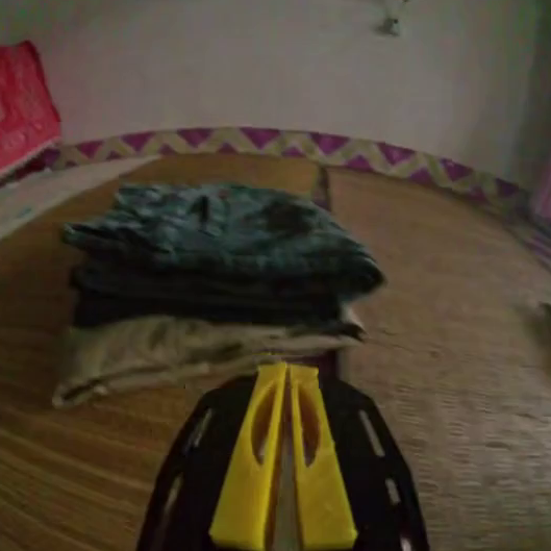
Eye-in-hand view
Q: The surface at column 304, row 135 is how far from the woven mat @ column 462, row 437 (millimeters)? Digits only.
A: 1911
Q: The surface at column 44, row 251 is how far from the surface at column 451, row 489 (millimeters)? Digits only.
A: 1015
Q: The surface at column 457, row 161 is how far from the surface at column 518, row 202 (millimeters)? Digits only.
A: 585
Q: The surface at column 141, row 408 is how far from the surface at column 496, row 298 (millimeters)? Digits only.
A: 826
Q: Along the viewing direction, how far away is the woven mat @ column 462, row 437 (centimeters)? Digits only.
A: 31
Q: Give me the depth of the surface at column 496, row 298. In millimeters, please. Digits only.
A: 648
